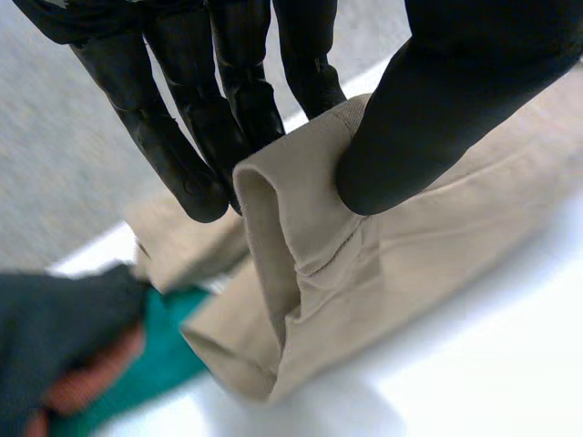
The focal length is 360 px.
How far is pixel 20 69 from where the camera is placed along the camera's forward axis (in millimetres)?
493

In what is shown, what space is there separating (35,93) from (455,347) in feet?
2.01

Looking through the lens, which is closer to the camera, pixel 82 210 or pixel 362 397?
pixel 362 397

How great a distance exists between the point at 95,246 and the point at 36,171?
14.2cm

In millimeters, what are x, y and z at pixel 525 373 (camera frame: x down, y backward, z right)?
(81, -188, 124)

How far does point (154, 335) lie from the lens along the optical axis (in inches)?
11.91

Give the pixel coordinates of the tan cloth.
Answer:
[301, 228]

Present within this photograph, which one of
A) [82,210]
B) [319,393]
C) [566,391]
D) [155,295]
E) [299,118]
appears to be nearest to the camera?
[566,391]

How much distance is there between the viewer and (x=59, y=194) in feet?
1.84

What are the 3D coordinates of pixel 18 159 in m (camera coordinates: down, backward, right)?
(-0.091, -0.520, -0.402)

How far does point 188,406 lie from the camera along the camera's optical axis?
24.8 cm

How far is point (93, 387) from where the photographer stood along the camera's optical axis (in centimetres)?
25.4

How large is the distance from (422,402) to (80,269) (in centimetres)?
51.4

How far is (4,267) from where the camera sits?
54.9 centimetres

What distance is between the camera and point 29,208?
0.54 meters

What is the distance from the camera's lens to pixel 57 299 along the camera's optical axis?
23.9cm

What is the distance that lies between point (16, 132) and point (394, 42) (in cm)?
78.4

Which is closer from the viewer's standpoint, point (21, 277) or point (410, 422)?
point (410, 422)
